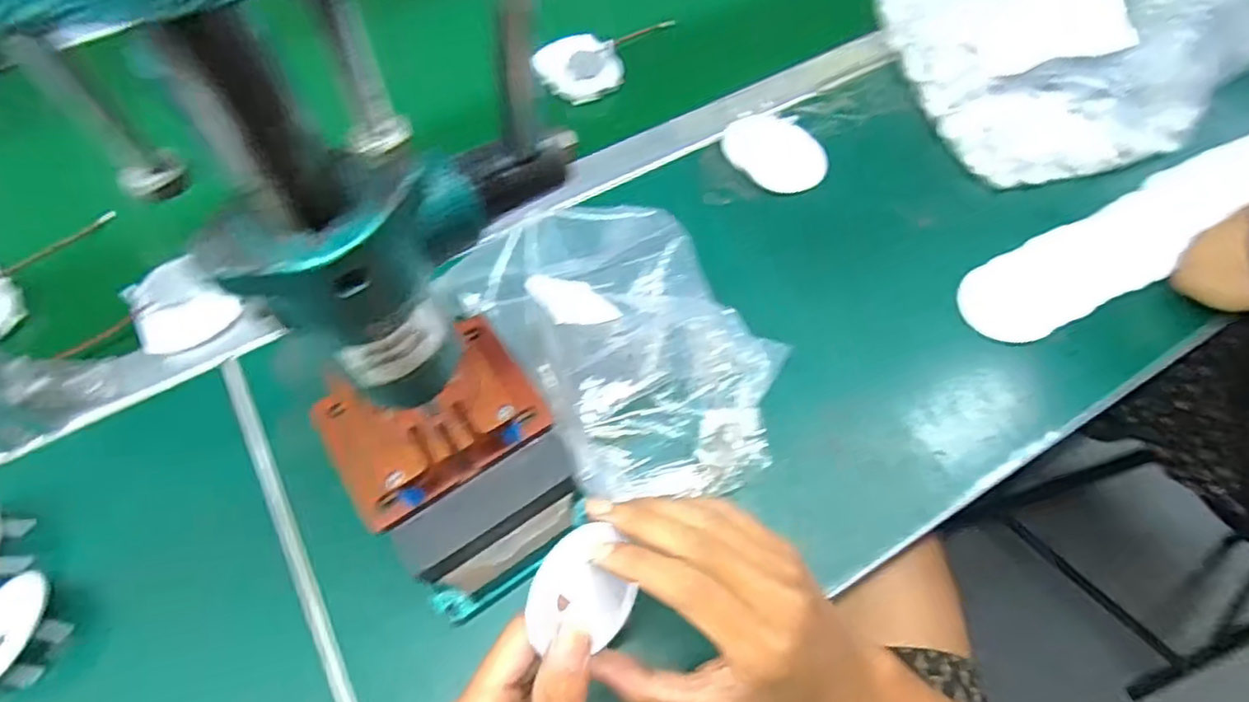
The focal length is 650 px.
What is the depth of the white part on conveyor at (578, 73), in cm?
59.3
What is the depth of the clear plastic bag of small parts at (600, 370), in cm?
42.7
